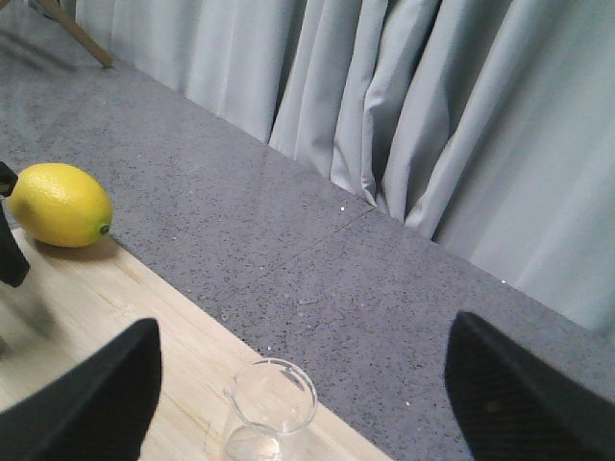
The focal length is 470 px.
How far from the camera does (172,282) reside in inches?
16.70

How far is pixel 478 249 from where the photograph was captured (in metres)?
0.608

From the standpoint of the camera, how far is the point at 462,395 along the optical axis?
10.3 centimetres

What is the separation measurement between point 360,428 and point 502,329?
8.67 inches

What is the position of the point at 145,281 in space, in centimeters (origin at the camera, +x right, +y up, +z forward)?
(-13.7, -5.1, 39.2)

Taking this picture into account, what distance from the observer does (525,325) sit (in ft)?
1.675

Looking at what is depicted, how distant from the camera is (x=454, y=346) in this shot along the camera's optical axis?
106 millimetres

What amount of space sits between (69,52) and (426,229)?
67.9cm

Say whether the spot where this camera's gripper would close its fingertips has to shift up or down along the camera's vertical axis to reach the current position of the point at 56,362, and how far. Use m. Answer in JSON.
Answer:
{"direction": "down", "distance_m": 0.061}

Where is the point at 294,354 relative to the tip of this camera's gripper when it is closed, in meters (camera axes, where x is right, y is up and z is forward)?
(-0.014, -0.080, 0.274)

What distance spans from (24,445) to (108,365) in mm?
24

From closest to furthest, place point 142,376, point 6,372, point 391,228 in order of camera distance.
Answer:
1. point 142,376
2. point 6,372
3. point 391,228

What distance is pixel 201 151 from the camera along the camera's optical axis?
2.133ft

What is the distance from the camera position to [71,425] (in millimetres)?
71

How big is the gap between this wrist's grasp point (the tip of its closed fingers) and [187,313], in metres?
0.279

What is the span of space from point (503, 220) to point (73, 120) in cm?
56.7

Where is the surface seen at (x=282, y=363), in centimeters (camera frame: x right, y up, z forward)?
(-1.7, -8.6, 28.3)

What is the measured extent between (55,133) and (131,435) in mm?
588

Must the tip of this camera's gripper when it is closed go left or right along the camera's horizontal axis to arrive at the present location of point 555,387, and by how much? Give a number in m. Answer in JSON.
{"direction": "right", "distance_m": 0.041}

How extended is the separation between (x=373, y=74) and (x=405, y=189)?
0.149m

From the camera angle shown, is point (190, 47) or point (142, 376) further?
point (190, 47)

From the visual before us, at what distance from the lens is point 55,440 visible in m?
0.067

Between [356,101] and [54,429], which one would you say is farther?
[356,101]

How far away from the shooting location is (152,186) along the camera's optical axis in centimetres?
54.6

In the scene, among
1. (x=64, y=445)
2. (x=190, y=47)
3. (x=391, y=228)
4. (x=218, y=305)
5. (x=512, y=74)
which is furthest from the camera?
(x=190, y=47)

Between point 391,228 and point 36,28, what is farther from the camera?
point 36,28

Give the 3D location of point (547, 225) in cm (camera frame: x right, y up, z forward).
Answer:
(26.8, -0.6, 53.8)
